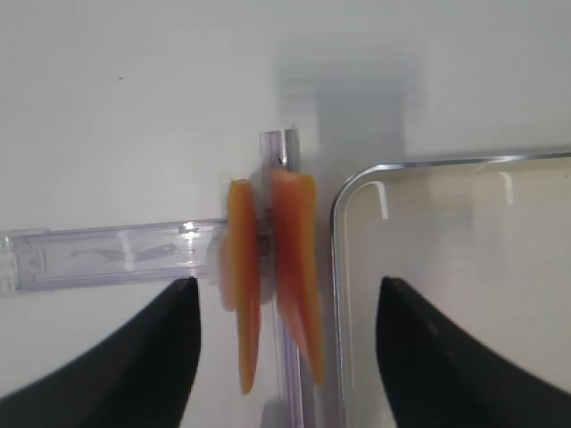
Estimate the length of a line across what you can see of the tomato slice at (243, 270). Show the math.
Real span ≈ 8.3 cm
Edge pixels: (238, 181), (251, 387)
Apparent span = sqrt((251 - 238)^2 + (387 - 181)^2) = 206 px
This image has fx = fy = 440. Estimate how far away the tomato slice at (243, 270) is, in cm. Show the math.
Distance from the camera = focal length * real span / apparent span = 440 * 8.3 / 206 = 17.7 cm
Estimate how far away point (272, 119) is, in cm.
25.4
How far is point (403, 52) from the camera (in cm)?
25.1
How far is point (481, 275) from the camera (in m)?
0.269
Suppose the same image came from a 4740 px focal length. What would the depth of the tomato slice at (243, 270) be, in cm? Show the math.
Distance from the camera = focal length * real span / apparent span = 4740 * 8.3 / 206 = 191.0 cm
